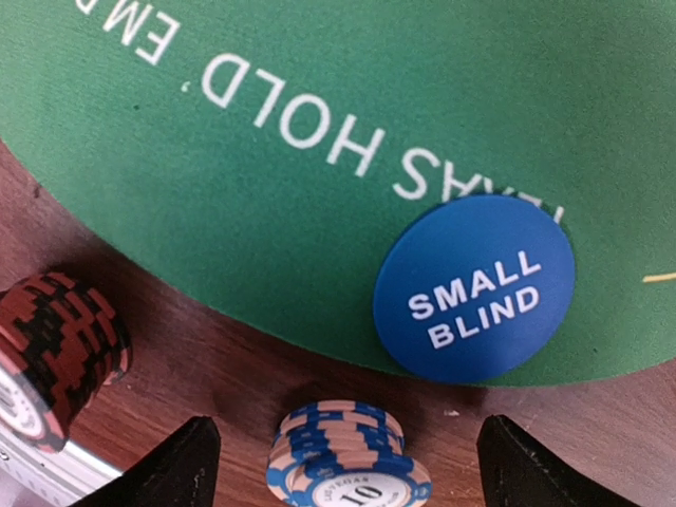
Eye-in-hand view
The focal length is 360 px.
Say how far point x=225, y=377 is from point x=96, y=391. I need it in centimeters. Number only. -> 3.8
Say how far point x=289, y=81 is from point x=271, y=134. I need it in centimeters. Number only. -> 1.1
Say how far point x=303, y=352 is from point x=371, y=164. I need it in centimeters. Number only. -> 5.0
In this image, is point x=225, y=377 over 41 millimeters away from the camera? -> Yes.
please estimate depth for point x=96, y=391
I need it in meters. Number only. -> 0.076
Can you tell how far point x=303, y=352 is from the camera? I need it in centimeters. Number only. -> 8.9
